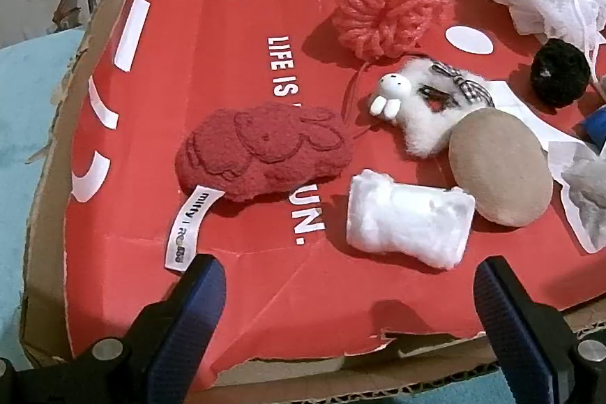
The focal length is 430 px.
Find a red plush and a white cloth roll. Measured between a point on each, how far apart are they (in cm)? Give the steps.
Red plush: pixel (263, 150), depth ~ 15.9 cm
White cloth roll: pixel (411, 218), depth ~ 15.2 cm
Offset across the image ~ 5.9 cm
Depth offset = 15.9 - 15.2 = 0.7 cm
Total distance = sqrt(offset across the image**2 + depth offset**2) = sqrt(5.9**2 + 0.7**2) = 5.9 cm
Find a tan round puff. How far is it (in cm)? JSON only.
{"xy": [501, 167], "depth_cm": 16.8}
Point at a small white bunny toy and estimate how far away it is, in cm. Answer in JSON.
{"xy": [424, 107], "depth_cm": 19.8}
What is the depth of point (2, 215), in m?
0.173
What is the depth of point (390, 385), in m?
0.102
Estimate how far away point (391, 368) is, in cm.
11.5
